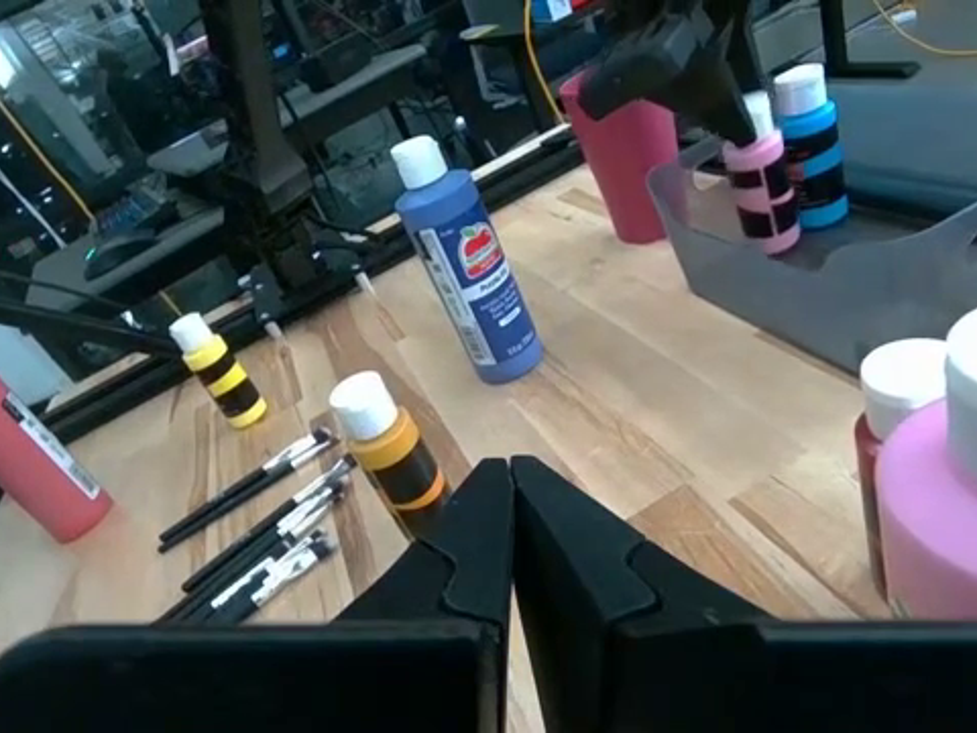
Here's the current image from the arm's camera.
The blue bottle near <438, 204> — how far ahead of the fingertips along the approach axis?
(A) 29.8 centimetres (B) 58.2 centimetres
(A) 29.8 centimetres
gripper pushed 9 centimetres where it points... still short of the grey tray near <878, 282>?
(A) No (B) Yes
(B) Yes
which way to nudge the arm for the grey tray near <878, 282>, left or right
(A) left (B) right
(B) right
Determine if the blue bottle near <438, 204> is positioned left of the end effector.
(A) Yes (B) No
(A) Yes
